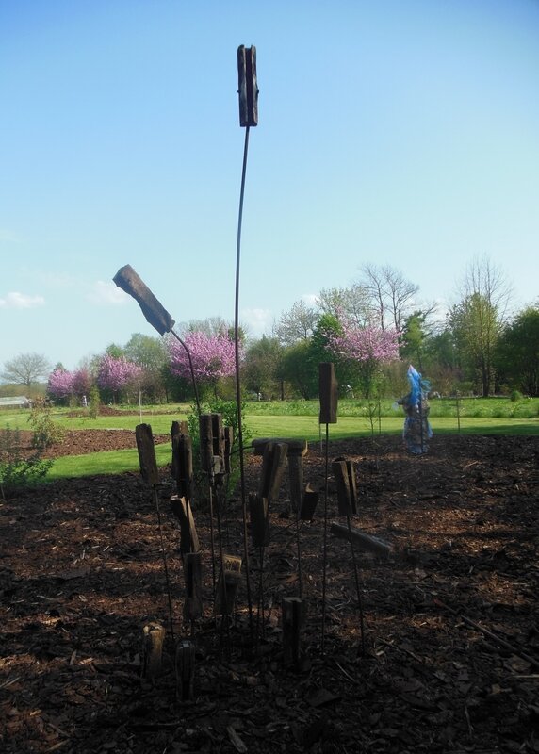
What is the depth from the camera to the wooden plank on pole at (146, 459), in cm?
207.2
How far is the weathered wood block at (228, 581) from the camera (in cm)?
202.0
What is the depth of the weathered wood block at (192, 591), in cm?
197.3
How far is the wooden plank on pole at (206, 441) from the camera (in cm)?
202.5
